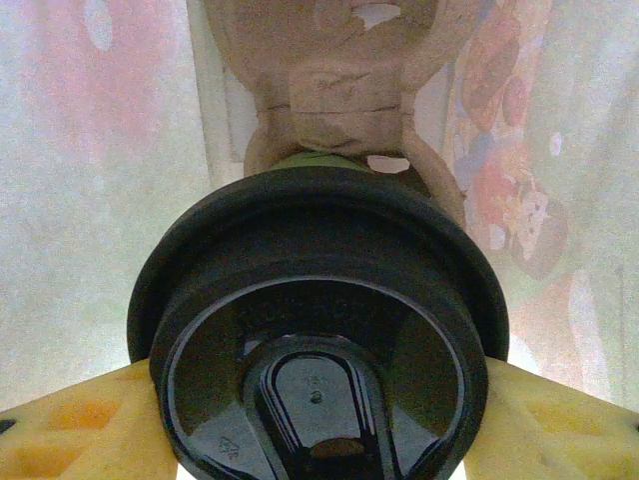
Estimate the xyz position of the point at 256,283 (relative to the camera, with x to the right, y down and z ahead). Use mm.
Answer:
(-12, 8, 75)

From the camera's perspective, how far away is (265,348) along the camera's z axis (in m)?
0.081

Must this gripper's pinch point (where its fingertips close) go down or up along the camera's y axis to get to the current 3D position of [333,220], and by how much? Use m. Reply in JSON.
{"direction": "up", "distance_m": 0.038}

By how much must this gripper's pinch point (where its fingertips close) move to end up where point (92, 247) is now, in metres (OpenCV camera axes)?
(-0.124, -0.030, 0.119)

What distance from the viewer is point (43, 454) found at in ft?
0.195

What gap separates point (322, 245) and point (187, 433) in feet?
0.157

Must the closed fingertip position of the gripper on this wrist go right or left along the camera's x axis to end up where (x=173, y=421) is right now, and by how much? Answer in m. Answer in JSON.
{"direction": "left", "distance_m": 0.031}

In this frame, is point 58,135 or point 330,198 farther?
point 58,135

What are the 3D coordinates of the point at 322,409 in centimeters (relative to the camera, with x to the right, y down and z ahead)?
(0.1, 3.7, 8.6)

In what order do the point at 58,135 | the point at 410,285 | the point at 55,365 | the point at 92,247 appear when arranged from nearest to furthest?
the point at 410,285, the point at 58,135, the point at 92,247, the point at 55,365

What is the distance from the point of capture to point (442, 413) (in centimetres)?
8.3

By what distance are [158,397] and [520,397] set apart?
71mm

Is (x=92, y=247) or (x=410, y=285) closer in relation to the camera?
(x=410, y=285)

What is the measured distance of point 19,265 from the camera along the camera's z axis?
21.9 centimetres

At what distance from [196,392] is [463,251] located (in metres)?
0.064

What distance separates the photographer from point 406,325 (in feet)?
0.269

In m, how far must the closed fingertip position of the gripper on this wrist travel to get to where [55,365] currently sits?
0.234

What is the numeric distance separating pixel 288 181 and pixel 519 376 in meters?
0.063

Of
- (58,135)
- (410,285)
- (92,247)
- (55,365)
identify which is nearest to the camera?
(410,285)

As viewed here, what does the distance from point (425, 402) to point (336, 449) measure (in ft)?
0.076

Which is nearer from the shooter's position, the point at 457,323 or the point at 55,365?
the point at 457,323

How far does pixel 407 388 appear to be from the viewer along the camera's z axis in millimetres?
85

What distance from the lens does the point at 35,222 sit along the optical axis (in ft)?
0.679

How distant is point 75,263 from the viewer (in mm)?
217

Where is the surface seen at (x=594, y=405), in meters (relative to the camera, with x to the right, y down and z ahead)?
(0.050, 0.030, 0.071)

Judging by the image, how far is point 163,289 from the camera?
0.294 ft

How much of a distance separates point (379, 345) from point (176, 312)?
42 millimetres
